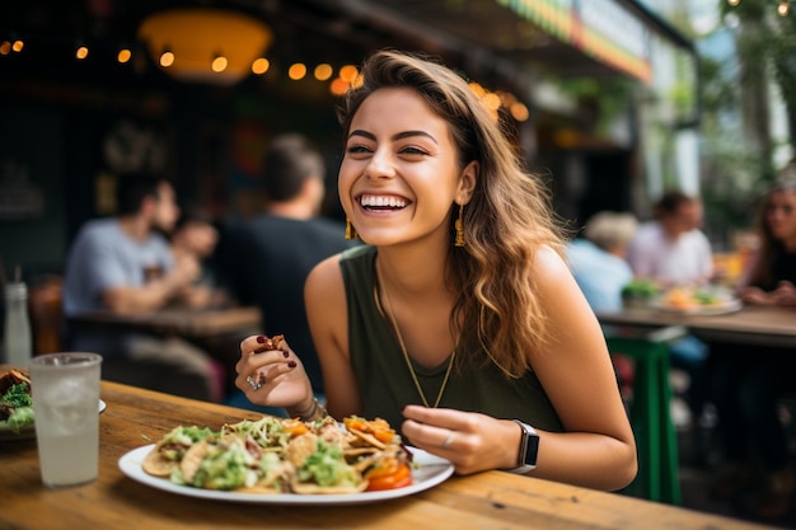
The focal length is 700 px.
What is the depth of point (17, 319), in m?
2.33
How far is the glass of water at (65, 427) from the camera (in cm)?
118.1
